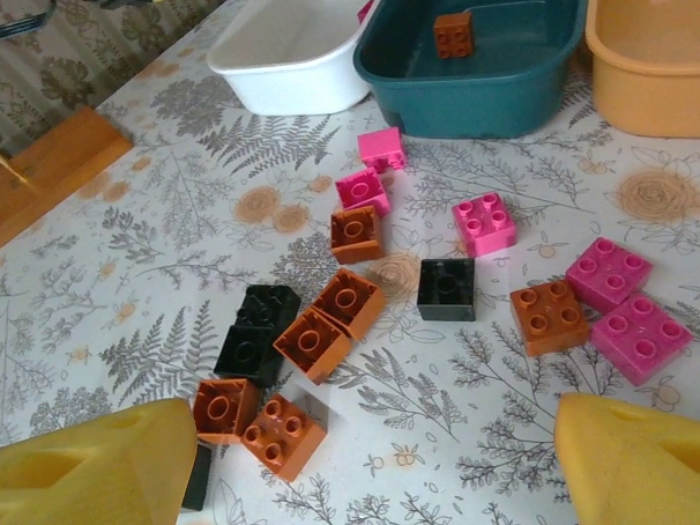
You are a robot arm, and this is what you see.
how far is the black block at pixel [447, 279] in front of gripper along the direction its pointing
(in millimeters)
159 mm
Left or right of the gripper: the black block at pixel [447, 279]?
Right
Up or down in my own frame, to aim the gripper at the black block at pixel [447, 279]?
Down
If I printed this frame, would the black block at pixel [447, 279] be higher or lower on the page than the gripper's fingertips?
Higher
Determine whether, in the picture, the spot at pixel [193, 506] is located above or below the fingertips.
Below
